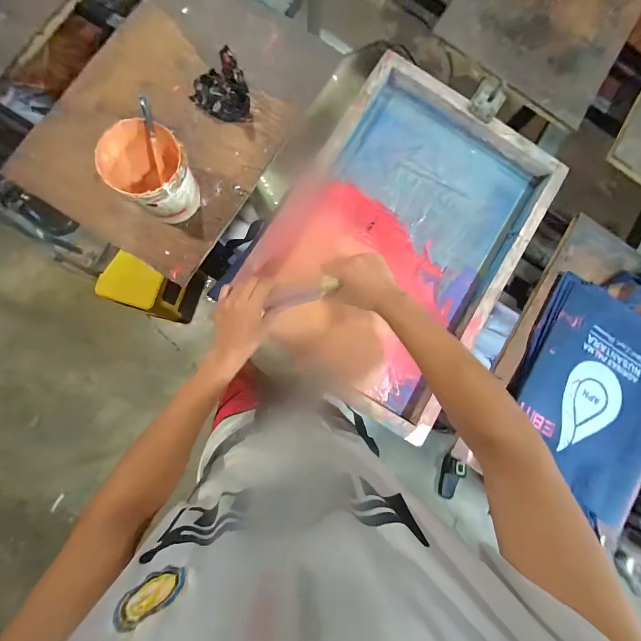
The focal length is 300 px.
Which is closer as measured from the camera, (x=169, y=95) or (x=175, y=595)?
(x=175, y=595)

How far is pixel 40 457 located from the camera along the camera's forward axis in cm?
132.2

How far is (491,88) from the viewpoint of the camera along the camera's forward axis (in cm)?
61.6

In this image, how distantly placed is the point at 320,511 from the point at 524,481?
20.8cm

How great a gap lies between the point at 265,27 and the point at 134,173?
416 millimetres

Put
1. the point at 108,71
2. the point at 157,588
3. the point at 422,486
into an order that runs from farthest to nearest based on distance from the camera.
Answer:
the point at 108,71 → the point at 422,486 → the point at 157,588

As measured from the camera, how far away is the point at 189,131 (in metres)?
0.58

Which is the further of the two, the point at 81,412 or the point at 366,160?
the point at 81,412

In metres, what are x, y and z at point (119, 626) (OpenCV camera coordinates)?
(-0.127, 0.193, 0.187)

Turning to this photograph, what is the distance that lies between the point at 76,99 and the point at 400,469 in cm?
94.2

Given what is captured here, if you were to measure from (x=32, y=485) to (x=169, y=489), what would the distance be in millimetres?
1538

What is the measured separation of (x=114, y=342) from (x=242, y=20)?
4.684 ft

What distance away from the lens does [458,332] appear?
58.9 centimetres

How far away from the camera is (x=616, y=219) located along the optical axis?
77.8 centimetres

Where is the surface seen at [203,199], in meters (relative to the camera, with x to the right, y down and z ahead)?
(-0.229, -0.237, 0.580)

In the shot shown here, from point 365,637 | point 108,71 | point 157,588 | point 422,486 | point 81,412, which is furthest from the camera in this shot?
point 81,412

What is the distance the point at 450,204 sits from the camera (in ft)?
2.09

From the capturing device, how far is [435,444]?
537 millimetres

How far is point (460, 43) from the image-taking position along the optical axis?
67.6 centimetres

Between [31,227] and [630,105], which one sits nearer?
[630,105]

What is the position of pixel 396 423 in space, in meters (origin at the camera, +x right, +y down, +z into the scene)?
(0.140, 0.190, 0.547)

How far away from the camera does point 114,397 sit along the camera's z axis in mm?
1453

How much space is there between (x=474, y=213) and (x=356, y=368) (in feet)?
1.39
